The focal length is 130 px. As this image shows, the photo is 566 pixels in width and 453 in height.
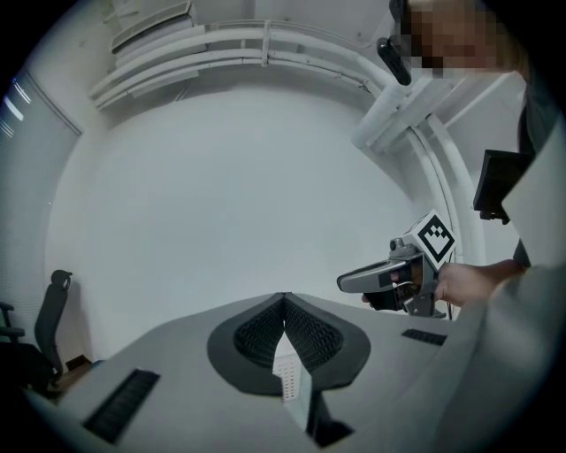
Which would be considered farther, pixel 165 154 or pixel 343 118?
pixel 343 118

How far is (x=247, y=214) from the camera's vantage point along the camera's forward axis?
0.662m

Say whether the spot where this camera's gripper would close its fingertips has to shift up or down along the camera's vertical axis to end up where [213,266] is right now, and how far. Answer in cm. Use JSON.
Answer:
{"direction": "down", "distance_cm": 14.5}

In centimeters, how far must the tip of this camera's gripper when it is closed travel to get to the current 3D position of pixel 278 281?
55.8

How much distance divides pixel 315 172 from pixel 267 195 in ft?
1.082

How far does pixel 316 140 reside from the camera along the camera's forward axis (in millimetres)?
822

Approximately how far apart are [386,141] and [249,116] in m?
1.073

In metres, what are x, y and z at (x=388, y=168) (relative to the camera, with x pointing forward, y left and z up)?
(0.900, -0.900, 0.487)

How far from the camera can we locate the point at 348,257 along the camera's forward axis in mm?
694

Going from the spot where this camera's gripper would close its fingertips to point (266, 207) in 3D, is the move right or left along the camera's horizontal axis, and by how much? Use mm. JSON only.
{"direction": "left", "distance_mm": 88}

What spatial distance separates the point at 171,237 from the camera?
584 millimetres

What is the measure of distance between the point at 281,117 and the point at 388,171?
958 mm

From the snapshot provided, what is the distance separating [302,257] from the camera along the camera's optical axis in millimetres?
661

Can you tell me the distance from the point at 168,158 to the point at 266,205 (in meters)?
0.737

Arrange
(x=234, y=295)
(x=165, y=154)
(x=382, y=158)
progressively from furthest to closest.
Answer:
(x=382, y=158)
(x=165, y=154)
(x=234, y=295)

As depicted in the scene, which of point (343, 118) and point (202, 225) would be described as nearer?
point (202, 225)

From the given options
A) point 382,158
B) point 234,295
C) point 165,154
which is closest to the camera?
point 234,295

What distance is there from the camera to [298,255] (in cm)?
66.0

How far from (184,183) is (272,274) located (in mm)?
703

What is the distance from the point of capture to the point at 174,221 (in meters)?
0.601

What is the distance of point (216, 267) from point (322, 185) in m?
0.731

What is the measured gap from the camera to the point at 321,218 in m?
0.715

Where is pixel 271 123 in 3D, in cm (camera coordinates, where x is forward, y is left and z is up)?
(80.1, 7.7, 72.3)

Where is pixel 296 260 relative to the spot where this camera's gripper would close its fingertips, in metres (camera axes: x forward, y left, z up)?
(0.543, -0.065, -0.120)

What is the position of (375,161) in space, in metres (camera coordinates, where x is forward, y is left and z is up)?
(0.883, -0.750, 0.521)

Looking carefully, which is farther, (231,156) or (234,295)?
(231,156)

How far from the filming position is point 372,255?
72.0cm
